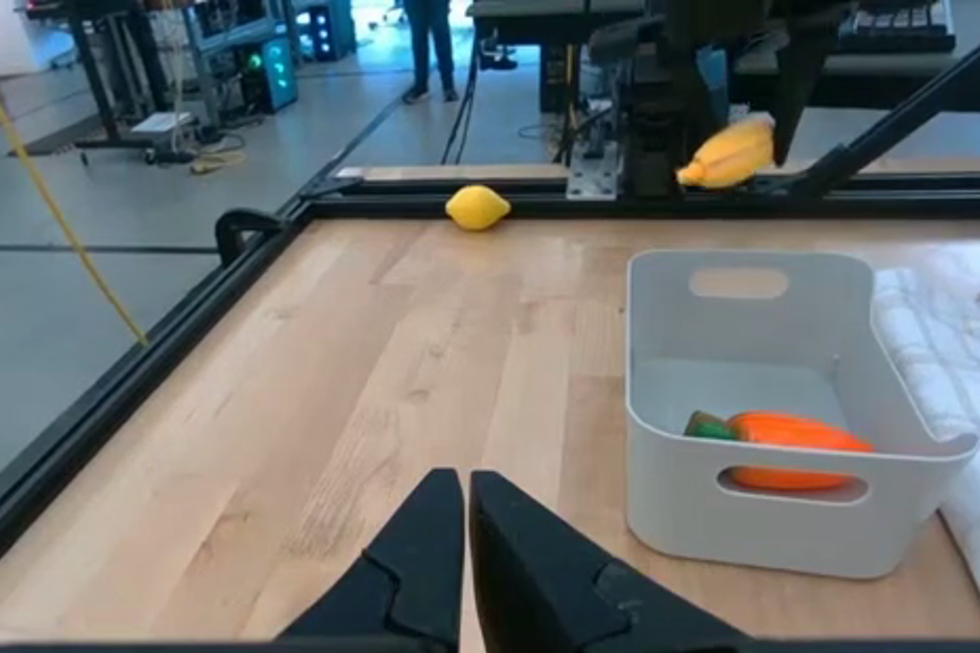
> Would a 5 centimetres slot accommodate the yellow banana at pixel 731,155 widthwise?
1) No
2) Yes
2
